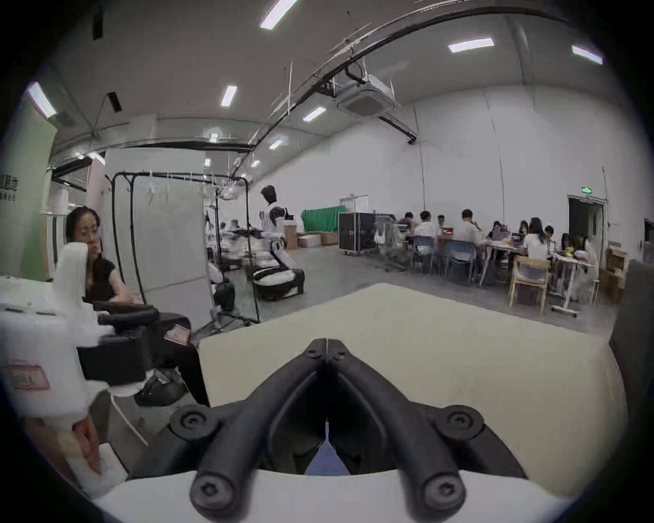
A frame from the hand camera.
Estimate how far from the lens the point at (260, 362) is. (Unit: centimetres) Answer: 69.5 cm
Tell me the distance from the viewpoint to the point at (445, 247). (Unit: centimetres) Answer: 315.8 cm
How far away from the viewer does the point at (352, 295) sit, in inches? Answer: 55.8 in
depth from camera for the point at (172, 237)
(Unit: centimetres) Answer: 132.5 cm
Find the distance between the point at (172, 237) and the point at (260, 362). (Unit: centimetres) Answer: 138.2 cm
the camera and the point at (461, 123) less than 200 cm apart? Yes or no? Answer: no
